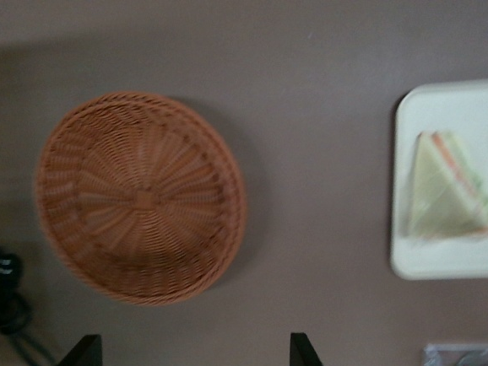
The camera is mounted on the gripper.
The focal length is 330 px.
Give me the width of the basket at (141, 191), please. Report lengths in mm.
That'd be about 282 millimetres.
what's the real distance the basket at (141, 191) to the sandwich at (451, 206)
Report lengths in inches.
Around 17 inches.
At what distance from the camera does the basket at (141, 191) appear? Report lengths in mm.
480 millimetres, roughly.
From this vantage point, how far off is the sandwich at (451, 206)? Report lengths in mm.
452 millimetres or so.
